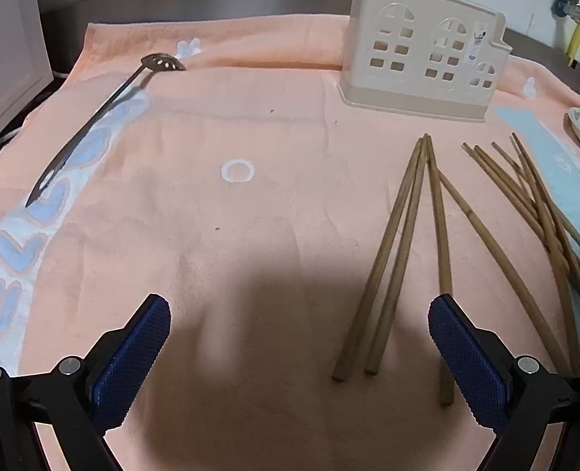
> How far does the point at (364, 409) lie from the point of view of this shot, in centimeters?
~13.5 centimeters
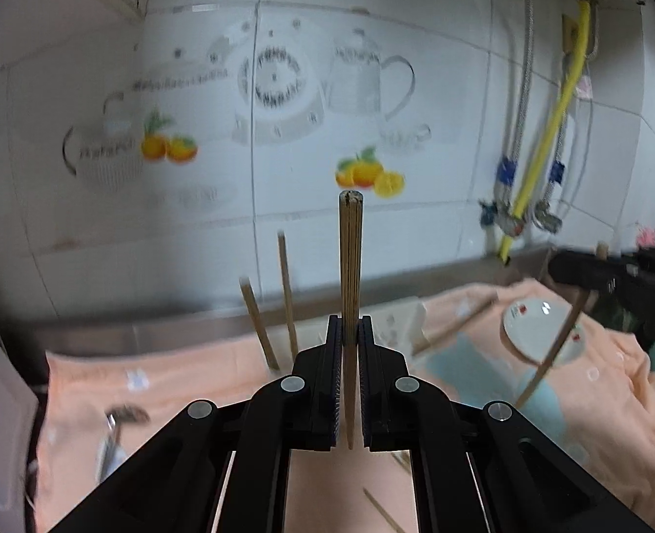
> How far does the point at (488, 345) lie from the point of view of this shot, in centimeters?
~47.1 centimeters
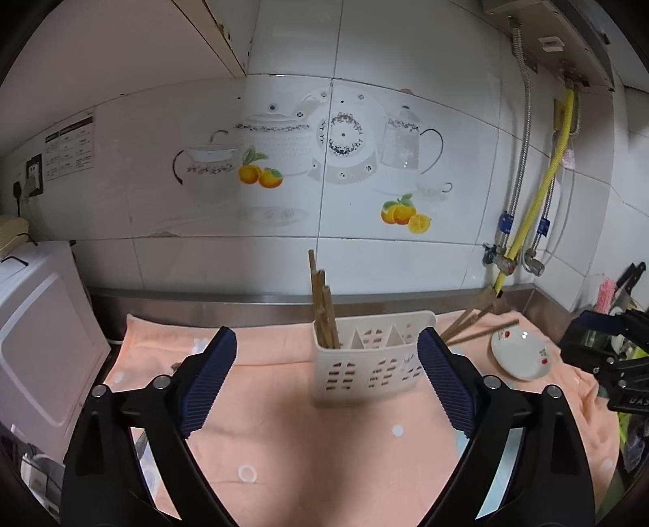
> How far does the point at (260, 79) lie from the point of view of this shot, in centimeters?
~27.3 centimeters
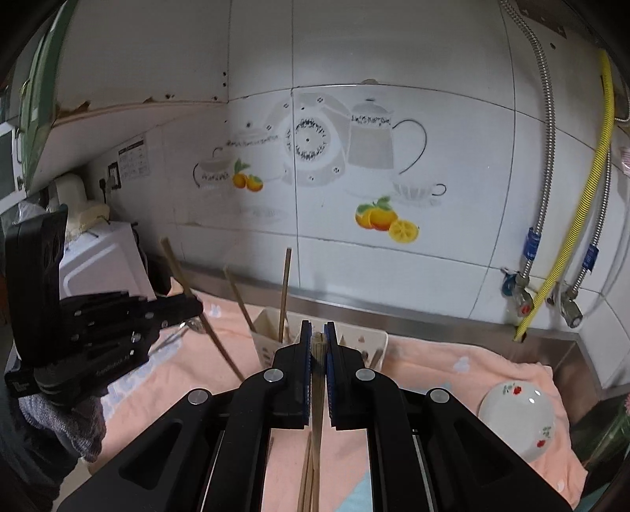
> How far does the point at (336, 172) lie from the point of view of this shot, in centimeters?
~34.0 centimeters
